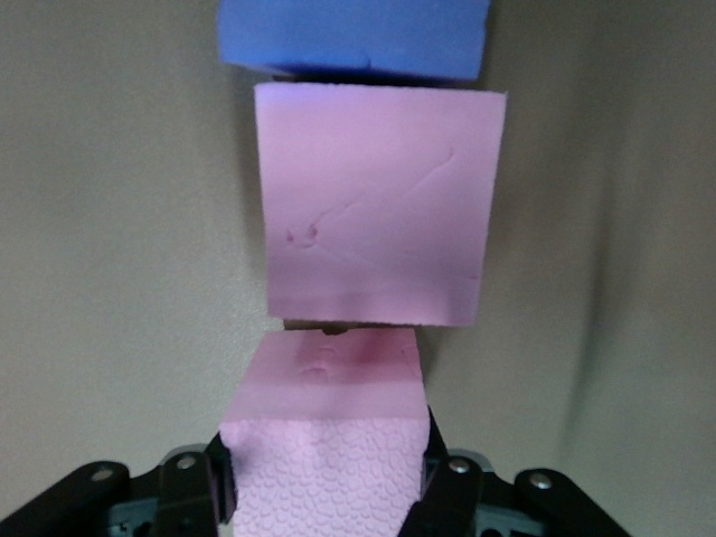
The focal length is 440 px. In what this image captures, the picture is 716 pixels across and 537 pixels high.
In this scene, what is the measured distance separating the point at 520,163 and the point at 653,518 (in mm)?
216

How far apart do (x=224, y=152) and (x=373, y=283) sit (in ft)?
0.278

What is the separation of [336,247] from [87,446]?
0.189m

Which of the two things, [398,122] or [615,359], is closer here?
[398,122]

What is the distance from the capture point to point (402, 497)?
121 millimetres

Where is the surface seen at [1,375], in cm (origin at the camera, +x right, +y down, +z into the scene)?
(-16.6, 4.7, 19.9)

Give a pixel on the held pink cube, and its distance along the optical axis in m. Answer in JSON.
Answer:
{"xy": [324, 448], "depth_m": 0.118}

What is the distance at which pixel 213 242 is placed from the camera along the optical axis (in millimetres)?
175

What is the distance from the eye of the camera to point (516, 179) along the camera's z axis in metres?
0.167

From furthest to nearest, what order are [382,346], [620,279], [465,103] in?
1. [620,279]
2. [382,346]
3. [465,103]

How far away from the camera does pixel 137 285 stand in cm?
18.2

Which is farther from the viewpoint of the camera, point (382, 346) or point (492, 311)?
point (492, 311)

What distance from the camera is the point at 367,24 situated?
9.6 cm

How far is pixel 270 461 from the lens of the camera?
121mm

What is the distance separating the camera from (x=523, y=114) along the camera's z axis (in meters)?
0.158

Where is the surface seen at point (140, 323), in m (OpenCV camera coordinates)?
(-0.097, 0.022, 0.189)

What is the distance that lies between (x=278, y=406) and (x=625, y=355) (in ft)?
0.534

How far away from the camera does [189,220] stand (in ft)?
0.564
